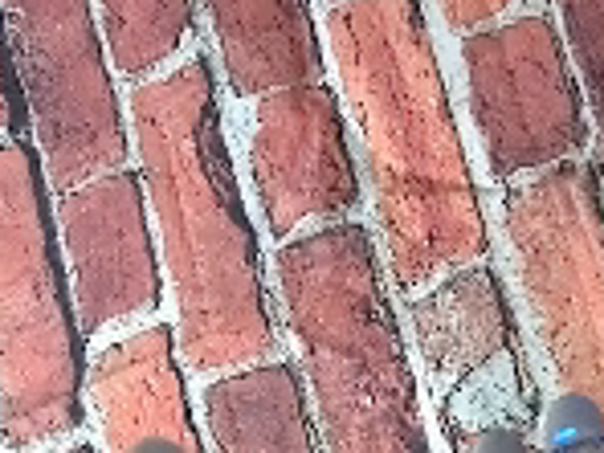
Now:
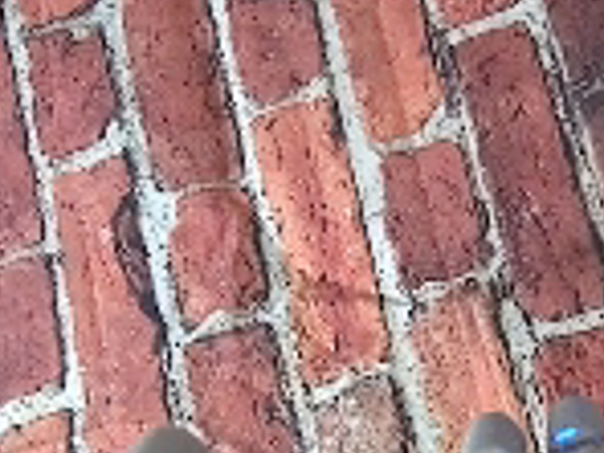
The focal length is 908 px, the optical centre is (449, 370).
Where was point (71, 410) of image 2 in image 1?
[169, 324]
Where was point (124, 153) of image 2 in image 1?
[200, 60]
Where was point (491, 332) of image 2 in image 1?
[591, 214]
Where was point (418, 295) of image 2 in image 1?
[511, 182]
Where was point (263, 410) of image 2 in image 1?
[359, 311]
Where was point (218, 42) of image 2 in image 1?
out of view
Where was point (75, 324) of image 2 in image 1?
[165, 239]
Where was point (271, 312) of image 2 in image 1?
[361, 211]
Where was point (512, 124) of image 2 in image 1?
out of view
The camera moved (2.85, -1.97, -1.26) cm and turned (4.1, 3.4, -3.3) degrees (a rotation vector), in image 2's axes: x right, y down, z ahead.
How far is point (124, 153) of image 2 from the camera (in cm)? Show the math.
Same point in image 1: (200, 60)
Lens distortion: small, but non-square pixels can throw off triangulation
Depth ≈ 60.6 cm
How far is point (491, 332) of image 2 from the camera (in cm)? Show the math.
Same point in image 1: (591, 214)
Lens distortion: small, but non-square pixels can throw off triangulation
Depth ≈ 54.8 cm
